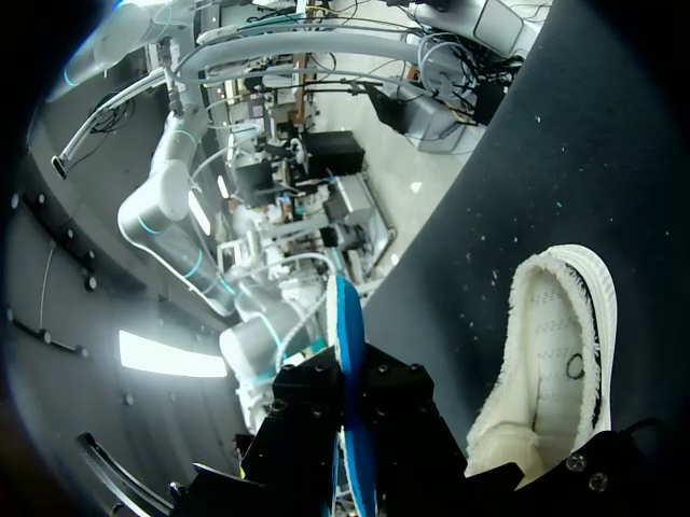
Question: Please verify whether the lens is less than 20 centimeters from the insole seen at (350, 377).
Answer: Yes.

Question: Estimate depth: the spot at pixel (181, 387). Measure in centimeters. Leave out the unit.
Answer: 224.5

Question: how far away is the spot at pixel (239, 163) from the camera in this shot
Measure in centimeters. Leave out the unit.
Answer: 435.5

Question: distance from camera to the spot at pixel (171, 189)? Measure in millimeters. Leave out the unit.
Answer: 339

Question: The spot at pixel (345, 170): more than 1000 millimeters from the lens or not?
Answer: Yes.

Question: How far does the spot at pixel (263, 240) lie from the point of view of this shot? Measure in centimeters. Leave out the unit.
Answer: 199.3

